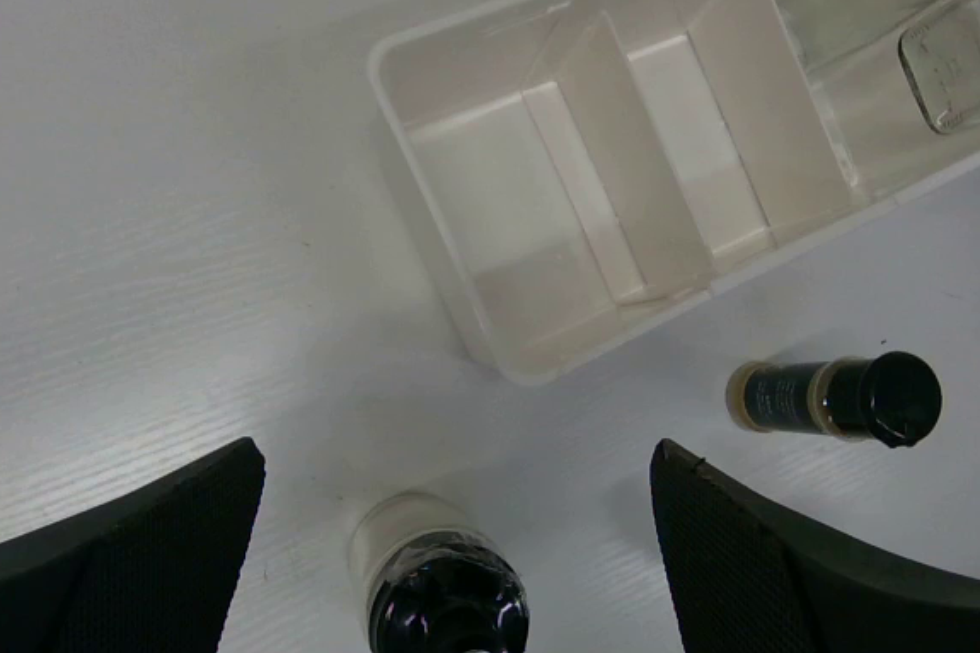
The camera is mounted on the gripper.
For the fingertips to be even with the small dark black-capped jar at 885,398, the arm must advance 9 centimetres.
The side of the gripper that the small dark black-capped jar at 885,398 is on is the right.
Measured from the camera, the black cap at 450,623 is 22 centimetres away.
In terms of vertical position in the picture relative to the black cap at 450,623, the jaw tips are further up.
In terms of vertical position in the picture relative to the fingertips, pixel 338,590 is further down.
